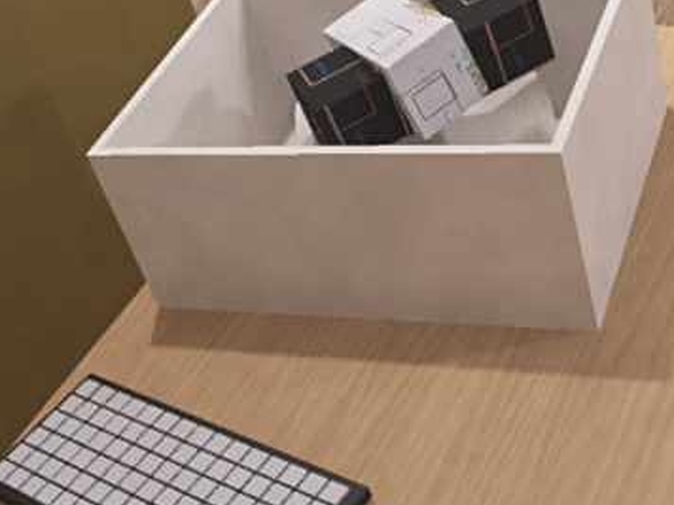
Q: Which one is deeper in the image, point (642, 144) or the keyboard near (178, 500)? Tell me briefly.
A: Between the keyboard near (178, 500) and point (642, 144), the object deeper in the scene is point (642, 144).
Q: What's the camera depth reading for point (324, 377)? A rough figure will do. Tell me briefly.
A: Seen from the camera, point (324, 377) lies at a depth of 1.04 meters.
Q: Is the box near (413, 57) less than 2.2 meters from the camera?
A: yes
